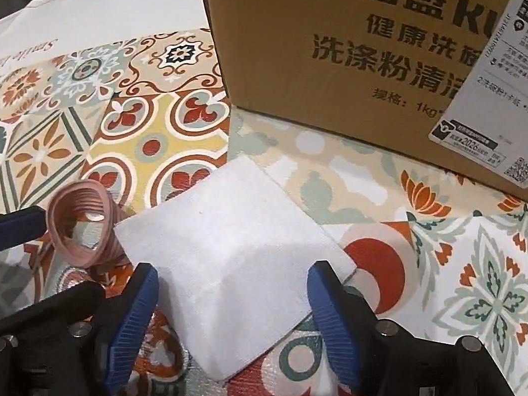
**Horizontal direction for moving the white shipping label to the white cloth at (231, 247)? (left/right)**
left

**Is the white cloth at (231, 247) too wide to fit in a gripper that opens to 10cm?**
no

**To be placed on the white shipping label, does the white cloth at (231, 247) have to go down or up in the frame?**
up

